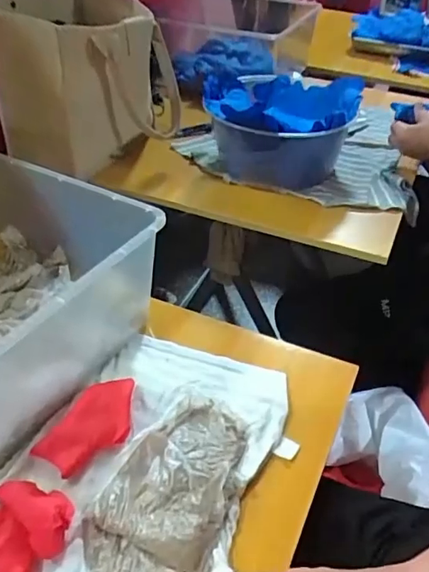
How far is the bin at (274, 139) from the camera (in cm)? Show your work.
Edge pixels: (202, 102), (361, 102)
True span ≈ 24.6 cm
Span in pixels = 361 − 202 = 159 px
Focal length ≈ 500 px
Distance = focal length × true span / span in pixels = 500 × 24.6 / 159 = 77.4 cm
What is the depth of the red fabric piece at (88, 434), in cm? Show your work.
Edge pixels: (134, 381), (56, 468)
True span ≈ 10.9 cm
Span in pixels = √((134 − 56)² + (468 − 381)²) = 117 px
Distance = focal length × true span / span in pixels = 500 × 10.9 / 117 = 46.6 cm
